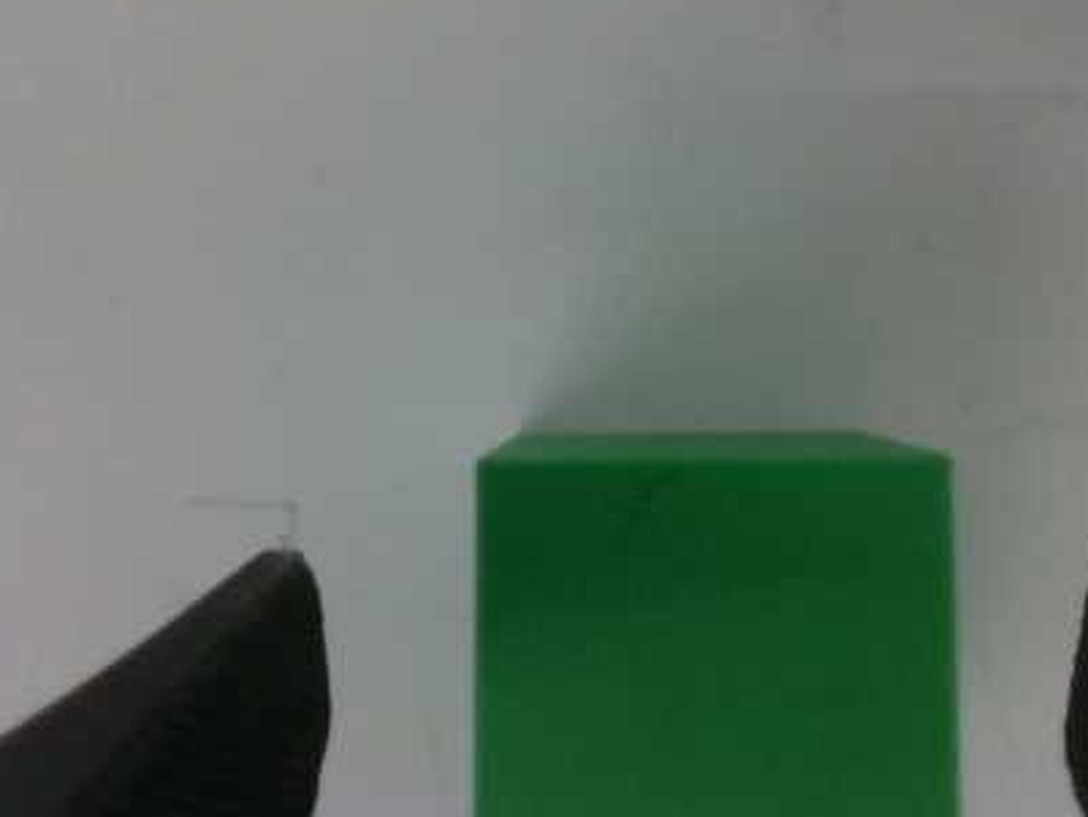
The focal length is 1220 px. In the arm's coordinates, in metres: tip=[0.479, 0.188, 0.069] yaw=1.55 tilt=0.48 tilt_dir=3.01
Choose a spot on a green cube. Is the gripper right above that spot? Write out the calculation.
Green cube: at (717, 652)
Where the gripper would land: (684, 662)
Gap right in the picture ≈ 0.003 m
Gap up in the picture ≈ 0.001 m
Picture right, in the arm's axes = (cos(yaw), sin(yaw)) = (cos(1.55), sin(1.55)) = (0.021, 1.000)
Picture up, in the arm's axes = (-sin(yaw), cos(yaw)) = (-1.000, 0.021)
Move = gap right × picture right + gap up × picture up = 0.003 × (0.021, 1.000) + 0.001 × (-1.000, 0.021) = (-0.001, 0.003) m
Target = tip + move = (0.479, 0.188) + (-0.001, 0.003) = (0.478, 0.191) m
Length of the move = √((-0.001)² + 0.003²) = 0.003 m
Lined up (within 0.02 m)? 0.003 < 0.02, so yes
